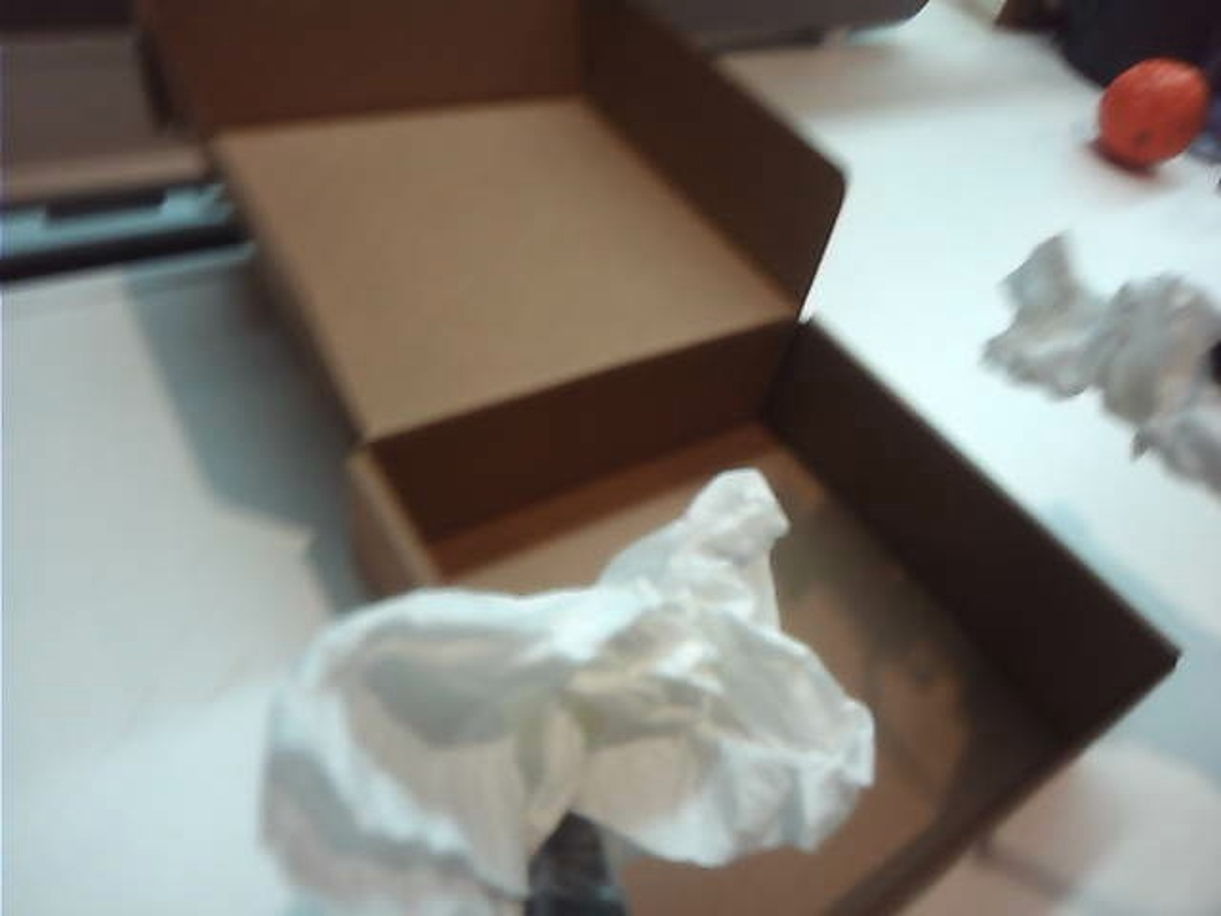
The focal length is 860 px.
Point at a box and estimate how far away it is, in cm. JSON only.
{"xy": [540, 237], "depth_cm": 37.0}
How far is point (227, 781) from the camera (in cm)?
25.2
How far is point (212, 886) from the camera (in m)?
0.23
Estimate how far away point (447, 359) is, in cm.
30.7
